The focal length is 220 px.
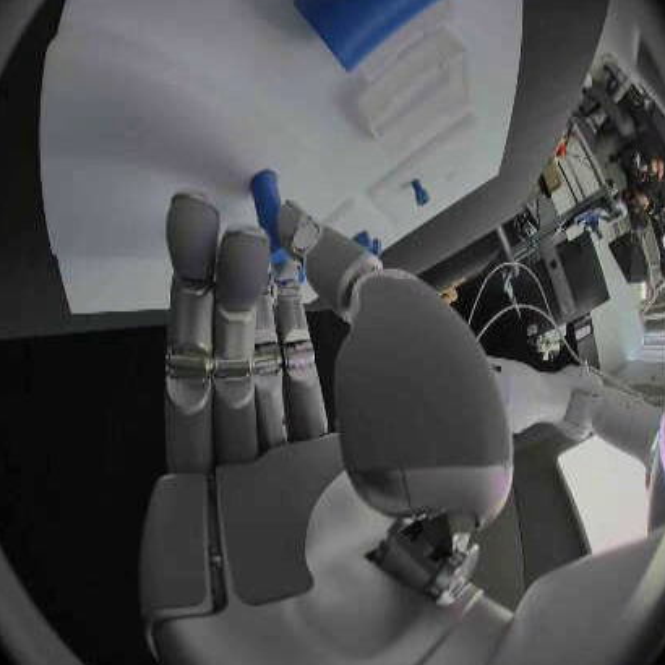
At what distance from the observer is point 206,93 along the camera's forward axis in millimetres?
60

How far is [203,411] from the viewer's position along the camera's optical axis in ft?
0.243

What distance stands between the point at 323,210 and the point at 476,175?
0.209m

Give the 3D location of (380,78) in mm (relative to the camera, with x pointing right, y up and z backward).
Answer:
(28, 111, -85)

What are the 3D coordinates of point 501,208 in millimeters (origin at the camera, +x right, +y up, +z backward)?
(398, 222, -382)

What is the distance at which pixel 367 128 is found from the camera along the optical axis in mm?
118

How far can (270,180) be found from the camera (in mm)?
109

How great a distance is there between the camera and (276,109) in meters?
0.083

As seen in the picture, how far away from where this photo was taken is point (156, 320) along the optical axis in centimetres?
22.9

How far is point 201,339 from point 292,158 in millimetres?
102

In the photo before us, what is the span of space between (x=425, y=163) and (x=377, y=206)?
0.063m

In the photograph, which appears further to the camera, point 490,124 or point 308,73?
point 490,124

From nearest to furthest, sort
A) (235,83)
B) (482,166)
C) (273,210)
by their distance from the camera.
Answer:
1. (235,83)
2. (273,210)
3. (482,166)

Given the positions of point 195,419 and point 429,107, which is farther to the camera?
point 429,107

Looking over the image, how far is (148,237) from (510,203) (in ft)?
2.065

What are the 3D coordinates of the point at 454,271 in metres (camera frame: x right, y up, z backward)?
(0.782, 0.298, -1.235)

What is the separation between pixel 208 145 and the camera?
81 mm

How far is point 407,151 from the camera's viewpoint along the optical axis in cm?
15.0

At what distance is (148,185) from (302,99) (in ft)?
0.295

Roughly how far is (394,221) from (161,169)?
0.829 feet

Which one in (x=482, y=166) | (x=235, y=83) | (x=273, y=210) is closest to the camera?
(x=235, y=83)

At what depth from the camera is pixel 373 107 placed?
103 millimetres

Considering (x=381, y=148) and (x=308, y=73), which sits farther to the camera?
(x=381, y=148)
